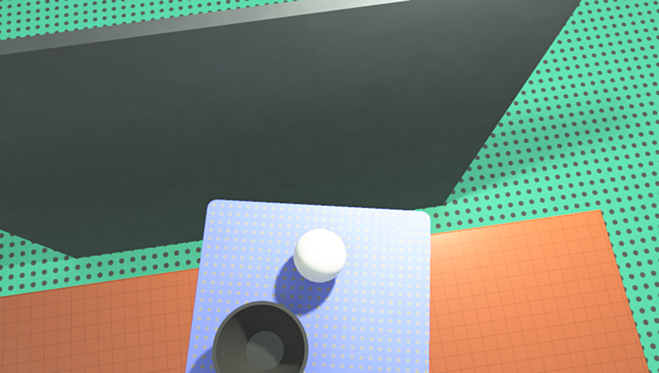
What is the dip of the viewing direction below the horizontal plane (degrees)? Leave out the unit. 73
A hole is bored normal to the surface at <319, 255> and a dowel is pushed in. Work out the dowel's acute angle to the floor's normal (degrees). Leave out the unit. 9
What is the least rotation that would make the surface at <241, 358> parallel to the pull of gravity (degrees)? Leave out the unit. 42
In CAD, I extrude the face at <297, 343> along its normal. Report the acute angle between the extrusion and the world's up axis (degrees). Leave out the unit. 56
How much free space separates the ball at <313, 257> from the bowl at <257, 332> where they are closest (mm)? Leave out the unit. 43
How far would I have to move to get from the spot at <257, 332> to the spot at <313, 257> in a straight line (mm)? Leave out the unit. 124
